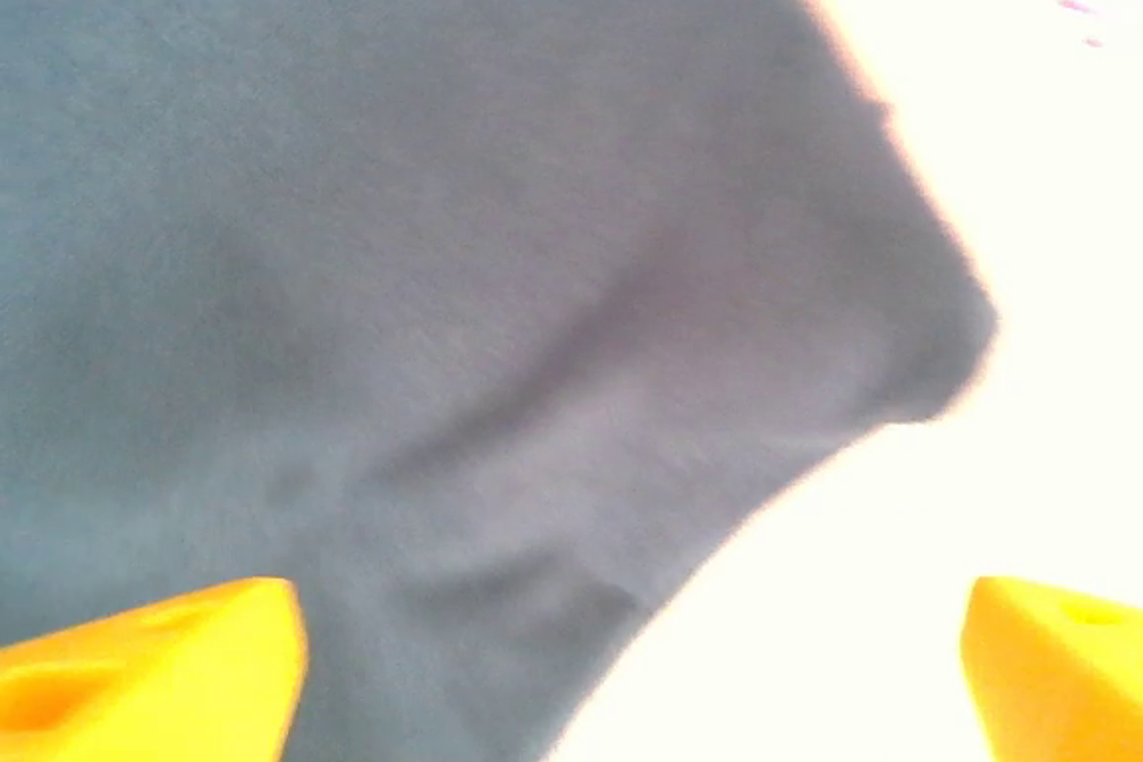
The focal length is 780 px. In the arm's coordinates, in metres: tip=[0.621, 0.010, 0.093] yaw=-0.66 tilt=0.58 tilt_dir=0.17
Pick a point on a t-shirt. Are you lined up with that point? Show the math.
T-shirt: pixel (395, 206)
Spot straight below the gripper: (499, 501)
Gap right in the picture ≈ -0.019 m
Gap up in the picture ≈ 0.055 m
Picture right, in the arm's axes = (cos(yaw), sin(yaw)) = (cos(-0.66), sin(-0.66)) = (0.790, -0.613)
Picture up, in the arm's axes = (-sin(yaw), cos(yaw)) = (0.613, 0.790)
Move = gap right · picture right + gap up · picture up = -0.019 · (0.790, -0.613) + 0.055 · (0.613, 0.790) = (0.019, 0.055) m
Goal = tip + move = (0.621, 0.010) + (0.019, 0.055) = (0.640, 0.065) m
Distance to move = √(0.019² + 0.055²) = 0.058 m
Lined up (within 0.02 m)? 0.058 ≥ 0.02, so no
